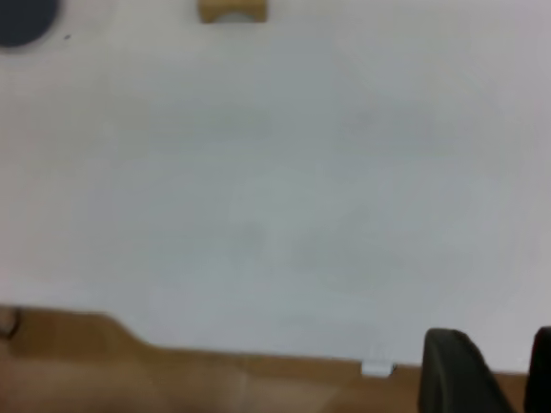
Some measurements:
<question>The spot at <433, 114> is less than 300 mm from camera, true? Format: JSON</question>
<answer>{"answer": false}</answer>
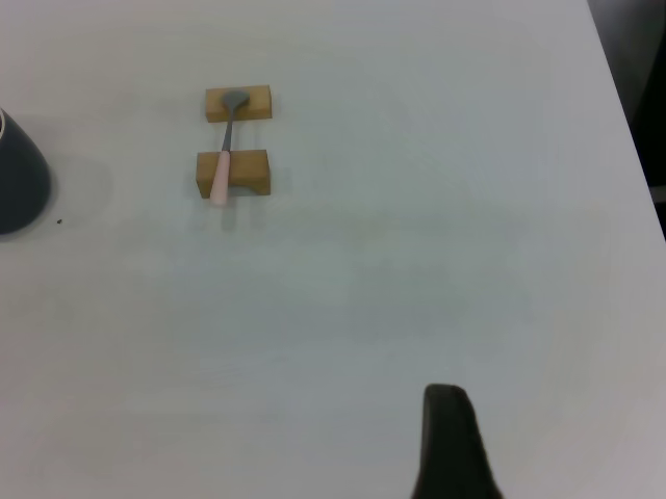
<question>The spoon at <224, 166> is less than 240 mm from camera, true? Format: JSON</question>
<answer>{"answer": false}</answer>
